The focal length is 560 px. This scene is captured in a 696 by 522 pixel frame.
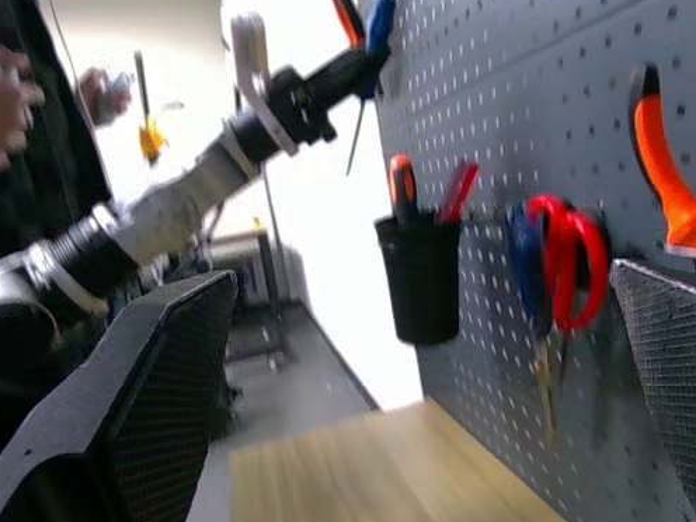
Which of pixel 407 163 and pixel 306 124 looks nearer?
pixel 306 124

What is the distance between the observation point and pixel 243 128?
417 millimetres

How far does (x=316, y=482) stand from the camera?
65.9cm

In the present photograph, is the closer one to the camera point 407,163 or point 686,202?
point 686,202

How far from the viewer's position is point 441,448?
664 mm

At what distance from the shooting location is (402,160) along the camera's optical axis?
0.492 m

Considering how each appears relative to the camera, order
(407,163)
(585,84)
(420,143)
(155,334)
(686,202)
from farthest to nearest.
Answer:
(420,143) → (407,163) → (585,84) → (686,202) → (155,334)

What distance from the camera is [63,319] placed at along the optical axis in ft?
1.396

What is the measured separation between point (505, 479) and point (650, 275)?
53.9 cm

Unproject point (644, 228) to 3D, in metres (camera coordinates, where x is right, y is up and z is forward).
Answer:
(0.169, 0.019, 0.305)

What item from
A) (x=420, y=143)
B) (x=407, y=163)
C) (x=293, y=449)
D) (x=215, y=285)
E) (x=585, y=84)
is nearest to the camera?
(x=215, y=285)

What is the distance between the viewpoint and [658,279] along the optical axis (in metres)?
0.087

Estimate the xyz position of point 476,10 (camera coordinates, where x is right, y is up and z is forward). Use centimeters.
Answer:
(10.5, 20.5, 44.1)

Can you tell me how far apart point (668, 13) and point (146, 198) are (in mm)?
360

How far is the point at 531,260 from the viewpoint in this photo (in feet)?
1.241

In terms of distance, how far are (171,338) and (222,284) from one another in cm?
2.4

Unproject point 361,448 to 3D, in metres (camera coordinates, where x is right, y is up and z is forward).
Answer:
(0.018, -0.240, 0.711)

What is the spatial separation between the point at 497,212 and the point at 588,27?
17.9 cm

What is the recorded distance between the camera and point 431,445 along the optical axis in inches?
26.69

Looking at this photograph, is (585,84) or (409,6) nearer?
(585,84)

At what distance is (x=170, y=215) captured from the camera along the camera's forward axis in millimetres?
427

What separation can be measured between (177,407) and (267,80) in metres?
0.363

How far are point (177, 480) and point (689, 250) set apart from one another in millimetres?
237
